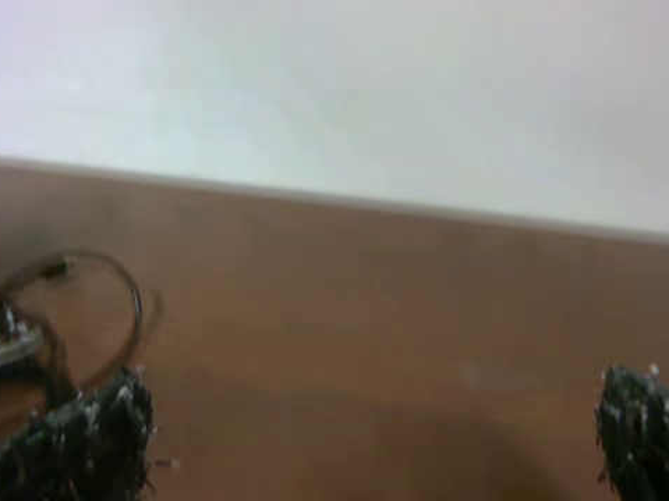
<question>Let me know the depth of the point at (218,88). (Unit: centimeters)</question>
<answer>The z-distance from the camera to the point at (218,88) is 59 cm.</answer>
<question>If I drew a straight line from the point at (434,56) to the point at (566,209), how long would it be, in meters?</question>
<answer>The distance of the point at (434,56) from the point at (566,209) is about 0.26 m.</answer>
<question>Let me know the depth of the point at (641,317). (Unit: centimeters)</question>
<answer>The point at (641,317) appears at a camera distance of 40 cm.</answer>
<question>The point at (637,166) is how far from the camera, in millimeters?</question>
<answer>The range from the camera to the point at (637,166) is 519 mm.</answer>
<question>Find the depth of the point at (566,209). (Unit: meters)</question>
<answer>Seen from the camera, the point at (566,209) lies at a depth of 0.56 m.</answer>
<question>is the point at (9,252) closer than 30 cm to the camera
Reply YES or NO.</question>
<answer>NO</answer>
